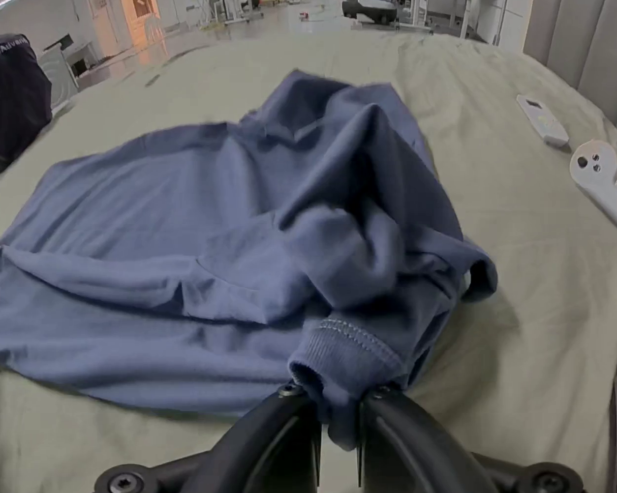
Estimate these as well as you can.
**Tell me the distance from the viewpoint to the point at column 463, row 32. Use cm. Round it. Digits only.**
233

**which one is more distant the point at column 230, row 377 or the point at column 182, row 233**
point at column 182, row 233

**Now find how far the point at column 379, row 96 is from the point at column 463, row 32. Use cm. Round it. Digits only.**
358

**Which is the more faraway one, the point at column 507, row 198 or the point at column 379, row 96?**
point at column 379, row 96

